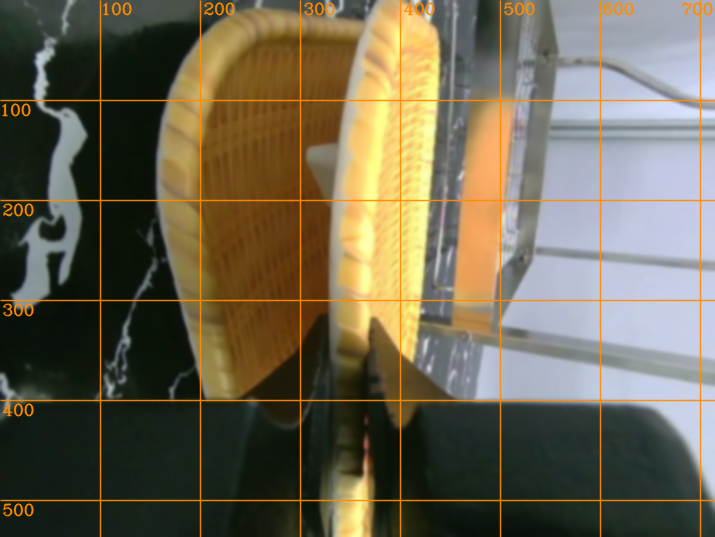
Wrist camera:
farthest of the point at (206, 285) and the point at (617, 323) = point at (617, 323)
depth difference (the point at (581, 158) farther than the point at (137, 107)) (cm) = 71.2
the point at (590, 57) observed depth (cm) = 58.0
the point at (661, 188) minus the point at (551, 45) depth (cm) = 25.8
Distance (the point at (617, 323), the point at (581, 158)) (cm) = 32.3
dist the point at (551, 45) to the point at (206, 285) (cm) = 55.8
